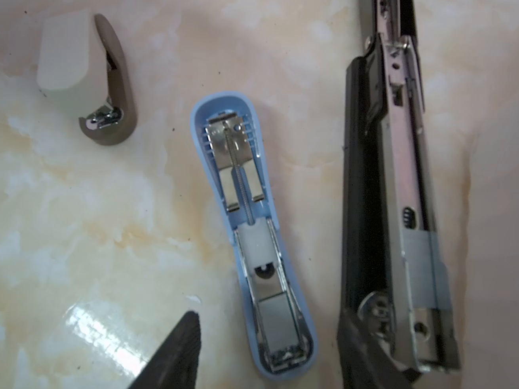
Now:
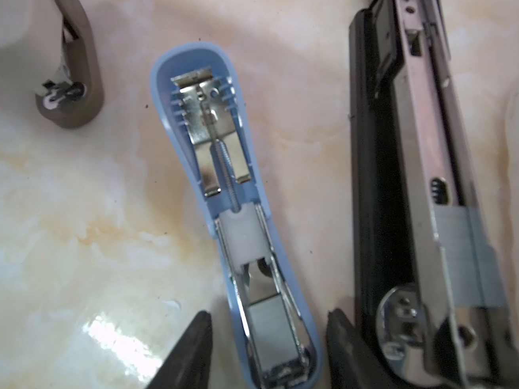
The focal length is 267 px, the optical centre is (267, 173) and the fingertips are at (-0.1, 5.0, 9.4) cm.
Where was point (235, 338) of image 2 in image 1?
[247, 328]
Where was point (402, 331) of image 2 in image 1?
[378, 329]
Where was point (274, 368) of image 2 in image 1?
[279, 352]
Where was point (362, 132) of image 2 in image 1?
[352, 162]
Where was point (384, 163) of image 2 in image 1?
[369, 190]
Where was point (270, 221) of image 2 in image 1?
[278, 233]
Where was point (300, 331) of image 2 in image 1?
[300, 322]
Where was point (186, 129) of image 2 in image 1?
[213, 156]
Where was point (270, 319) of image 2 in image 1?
[276, 312]
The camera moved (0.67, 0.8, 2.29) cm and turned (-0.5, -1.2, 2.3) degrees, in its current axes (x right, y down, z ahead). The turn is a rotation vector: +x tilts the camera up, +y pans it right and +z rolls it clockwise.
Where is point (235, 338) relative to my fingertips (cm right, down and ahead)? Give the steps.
In image 1: (247, 328)
Lens distortion: small
With the camera's turn undone = (247, 328) rotated by (0.5, 1.2, -2.3) degrees = (259, 325)
Disparity in x = 259 - 235 = 24 px
Pixels from centre = 259 - 267 = -8 px
Depth = (focal length × move right - pixels from centre × move ahead) / disparity = (267 × 0.67 - (-8) × 2.29) / 24 = (178.89 - (-18.32)) / 24 = 197.21 / 24 = 8.2 cm
Right of the camera ≈ -1.0 cm
Down from the camera ≈ 4.8 cm
From the fingertips = (right, down, depth) - fingertips = (-1.0, 4.8, 8.2) - (-0.1, 5.0, 9.4) = (-0.9, -0.2, -1.2) cm
Between the fingers? yes
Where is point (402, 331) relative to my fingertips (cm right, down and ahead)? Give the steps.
In image 1: (378, 329)
Lens distortion: small
With the camera's turn undone = (378, 329) rotated by (0.5, 1.2, -2.3) degrees = (390, 323)
Disparity in x = 390 - 402 = -12 px
Pixels from centre = 390 - 267 = 123 px
Depth = (focal length × move right - pixels from centre × move ahead) / disparity = (267 × 0.67 - 123 × 2.29) / (-12) = (178.89 - 281.67) / (-12) = -102.78 / (-12) = 8.6 cm
Right of the camera ≈ 4.4 cm
Down from the camera ≈ 4.8 cm
From the fingertips = (right, down, depth) - fingertips = (4.4, 4.8, 8.6) - (-0.1, 5.0, 9.4) = (4.5, -0.2, -0.8) cm
Between the fingers? maybe
